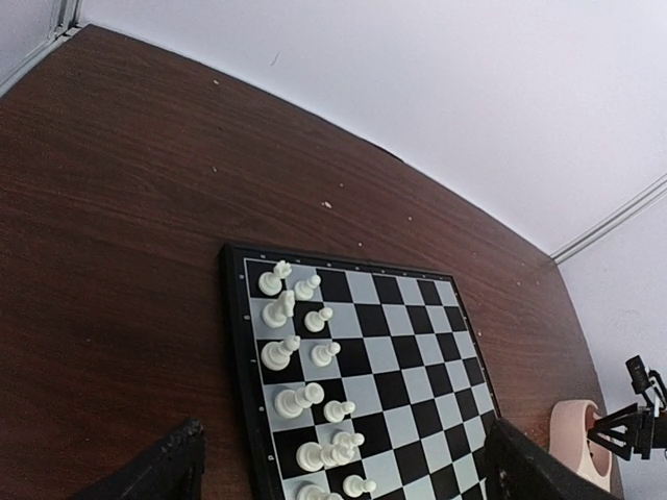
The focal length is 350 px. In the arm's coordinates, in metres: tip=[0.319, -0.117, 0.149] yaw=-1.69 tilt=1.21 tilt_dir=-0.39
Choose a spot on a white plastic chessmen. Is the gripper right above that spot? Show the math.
White plastic chessmen: at (290, 401)
Spot straight below the gripper: (218, 466)
Offset right in the picture ≈ 0.032 m
Offset up in the picture ≈ 0.045 m
Picture right, in the arm's axes = (cos(yaw), sin(yaw)) = (cos(-1.69), sin(-1.69)) = (-0.119, -0.993)
Picture up, in the arm's axes = (-sin(yaw), cos(yaw)) = (0.993, -0.119)
Move = offset right × picture right + offset up × picture up = 0.032 × (-0.119, -0.993) + 0.045 × (0.993, -0.119) = (0.041, -0.037) m
New position = tip + move = (0.319, -0.117) + (0.041, -0.037) = (0.360, -0.154) m
Length of the move = √(0.041² + (-0.037)²) = 0.055 m
Lined up (within 0.02 m)? 0.055 ≥ 0.02, so no
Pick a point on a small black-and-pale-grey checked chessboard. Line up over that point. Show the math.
Small black-and-pale-grey checked chessboard: at (409, 365)
Spot straight below the gripper: (218, 466)
Offset right in the picture ≈ 0.150 m
Offset up in the picture ≈ 0.102 m
Picture right, in the arm's axes = (cos(yaw), sin(yaw)) = (cos(-1.69), sin(-1.69)) = (-0.119, -0.993)
Picture up, in the arm's axes = (-sin(yaw), cos(yaw)) = (0.993, -0.119)
Move = offset right × picture right + offset up × picture up = 0.150 × (-0.119, -0.993) + 0.102 × (0.993, -0.119) = (0.083, -0.161) m
New position = tip + move = (0.319, -0.117) + (0.083, -0.161) = (0.402, -0.278) m
Length of the move = √(0.083² + (-0.161)²) = 0.181 m
Lined up to begin with (within 0.02 m)? 0.181 ≥ 0.02, so no
